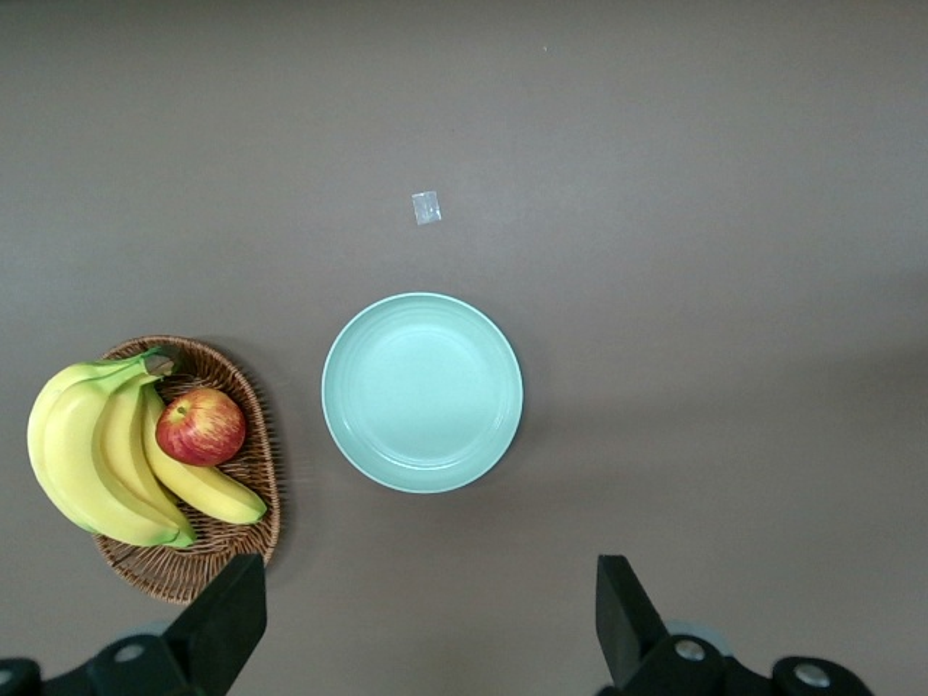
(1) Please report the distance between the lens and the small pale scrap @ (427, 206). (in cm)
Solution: 55.2
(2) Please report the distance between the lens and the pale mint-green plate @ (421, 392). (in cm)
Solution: 56.5
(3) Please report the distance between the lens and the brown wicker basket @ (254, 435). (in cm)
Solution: 56.7
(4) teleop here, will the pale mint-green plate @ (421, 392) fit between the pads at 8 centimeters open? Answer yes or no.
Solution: no
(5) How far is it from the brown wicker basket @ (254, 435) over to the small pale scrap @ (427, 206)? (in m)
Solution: 0.288
